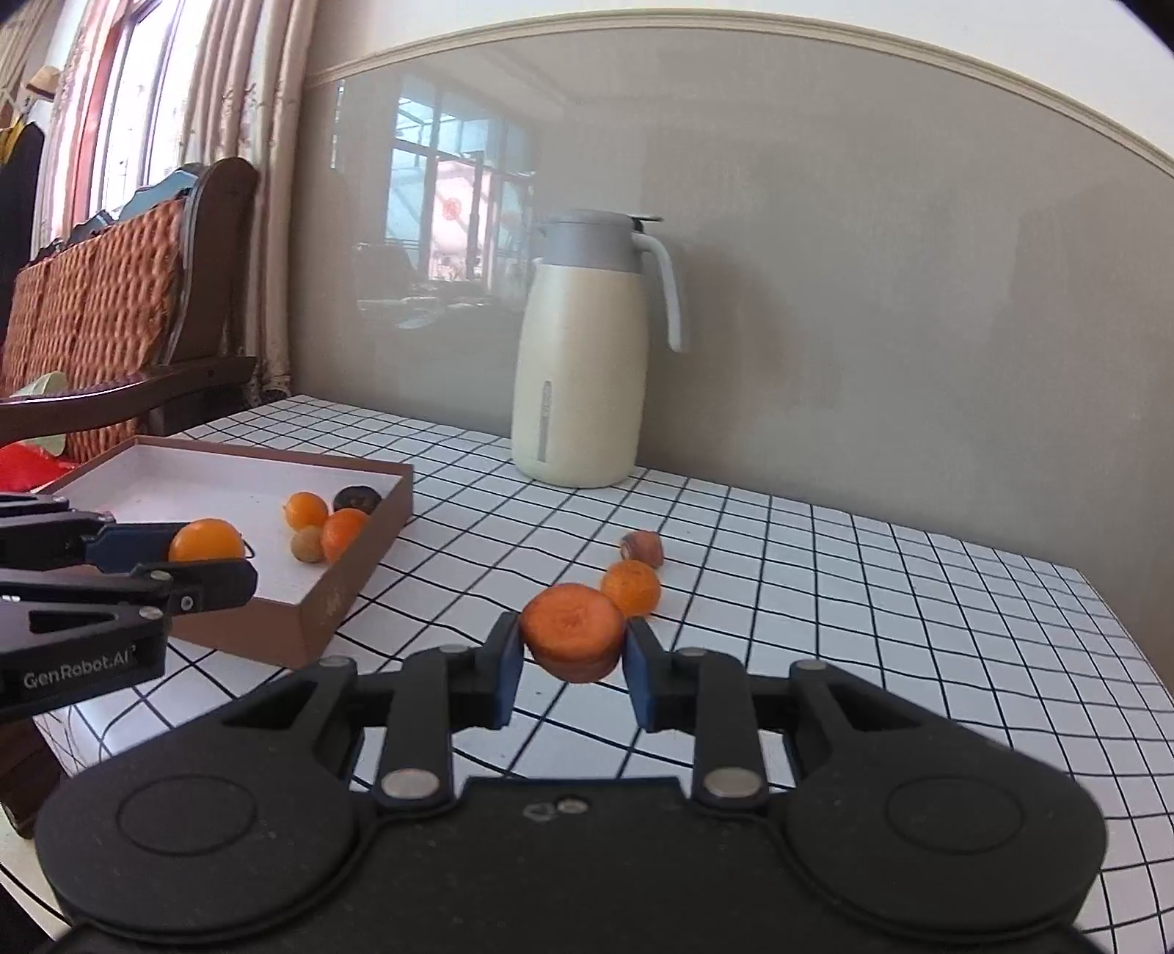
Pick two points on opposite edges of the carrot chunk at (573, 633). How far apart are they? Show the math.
True span ≈ 2.4 cm
Edges: (541, 666), (609, 598)
Apparent span = √((609 - 541)² + (666 - 598)²) = 96 px
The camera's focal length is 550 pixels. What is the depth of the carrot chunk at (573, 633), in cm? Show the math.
Depth = focal length × true span / apparent span = 550 × 2.4 / 96 = 13.8 cm
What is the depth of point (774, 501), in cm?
56.7
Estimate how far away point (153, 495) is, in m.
0.42
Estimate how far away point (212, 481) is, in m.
0.45
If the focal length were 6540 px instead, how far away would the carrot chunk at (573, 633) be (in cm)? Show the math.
Depth = focal length × true span / apparent span = 6540 × 2.4 / 96 = 163.5 cm
